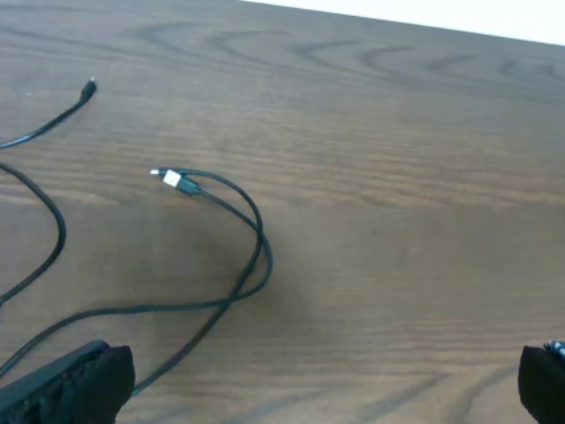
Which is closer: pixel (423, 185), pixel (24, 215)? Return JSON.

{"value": "pixel (24, 215)"}

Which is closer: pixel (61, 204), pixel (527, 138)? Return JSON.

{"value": "pixel (61, 204)"}

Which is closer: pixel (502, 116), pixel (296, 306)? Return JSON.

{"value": "pixel (296, 306)"}

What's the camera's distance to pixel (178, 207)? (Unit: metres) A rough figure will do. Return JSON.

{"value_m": 0.42}

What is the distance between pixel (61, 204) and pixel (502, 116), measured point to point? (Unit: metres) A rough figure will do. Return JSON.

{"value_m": 0.55}

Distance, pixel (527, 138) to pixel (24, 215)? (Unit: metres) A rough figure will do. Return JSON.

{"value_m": 0.59}

